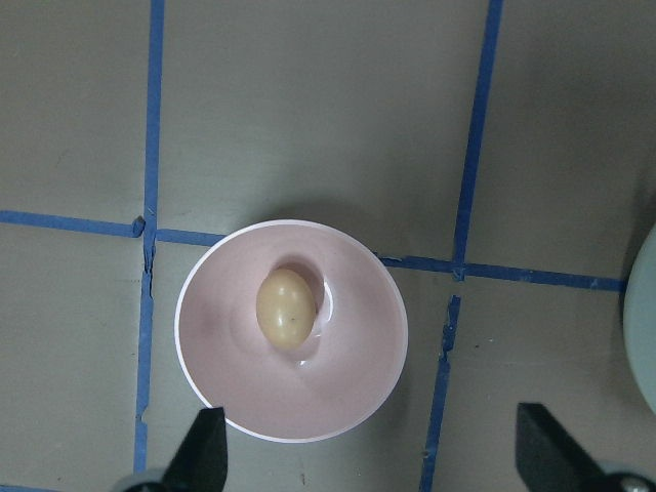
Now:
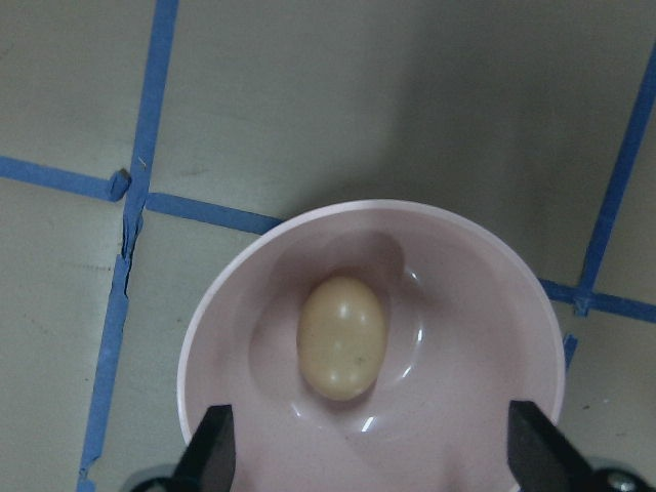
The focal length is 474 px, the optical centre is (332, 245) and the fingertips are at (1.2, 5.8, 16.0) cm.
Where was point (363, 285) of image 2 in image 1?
[294, 273]
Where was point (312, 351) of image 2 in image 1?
[263, 317]
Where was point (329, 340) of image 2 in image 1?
[273, 310]
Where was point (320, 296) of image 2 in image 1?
[267, 283]
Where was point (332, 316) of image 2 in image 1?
[274, 294]
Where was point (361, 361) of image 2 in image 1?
[293, 320]
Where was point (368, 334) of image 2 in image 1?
[297, 303]
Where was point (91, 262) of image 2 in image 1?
[127, 278]
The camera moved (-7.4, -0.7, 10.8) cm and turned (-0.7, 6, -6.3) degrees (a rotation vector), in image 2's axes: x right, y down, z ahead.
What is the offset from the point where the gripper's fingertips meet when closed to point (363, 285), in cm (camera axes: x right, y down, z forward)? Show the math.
Match in image 1: (294, 273)
Lens distortion: small
With the camera's turn undone = (294, 273) rotated by (0.7, -6, 6.3) degrees = (241, 260)
Parallax in x = 241 - 363 = -122 px
Pixels from centre = 241 - 332 = -91 px
Depth = (focal length * move right - pixels from centre * move ahead) / parallax = (474 * (-7.4) - (-91) * 10.8) / (-122) = (-3507.6 - (-982.8)) / (-122) = -2524.8 / (-122) = 20.7 cm
Right of the camera = (x - centre x) * depth / focal length = (363 - 332) * 20.7 / 474 = 1.4 cm
Down from the camera = (y - centre y) * depth / focal length = (285 - 245) * 20.7 / 474 = 1.7 cm
Offset = (right, down, depth) - fingertips = (1.4, 1.7, 20.7) - (1.2, 5.8, 16.0) = (0.2, -4.1, 4.7) cm
Between the fingers? no
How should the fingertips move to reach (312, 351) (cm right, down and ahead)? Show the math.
Match in image 1: (263, 317)
Lens distortion: small
With the camera's turn undone = (263, 317) rotated by (0.7, -6, 6.3) degrees = (204, 302)
Parallax in x = 204 - 312 = -108 px
Pixels from centre = 204 - 332 = -128 px
Depth = (focal length * move right - pixels from centre * move ahead) / parallax = (474 * (-7.4) - (-128) * 10.8) / (-108) = (-3507.6 - (-1382.4)) / (-108) = -2125.2 / (-108) = 19.7 cm
Right of the camera = (x - centre x) * depth / focal length = (312 - 332) * 19.7 / 474 = -0.8 cm
Down from the camera = (y - centre y) * depth / focal length = (351 - 245) * 19.7 / 474 = 4.4 cm
Offset = (right, down, depth) - fingertips = (-0.8, 4.4, 19.7) - (1.2, 5.8, 16.0) = (-2.0, -1.4, 3.7) cm
Between the fingers? no
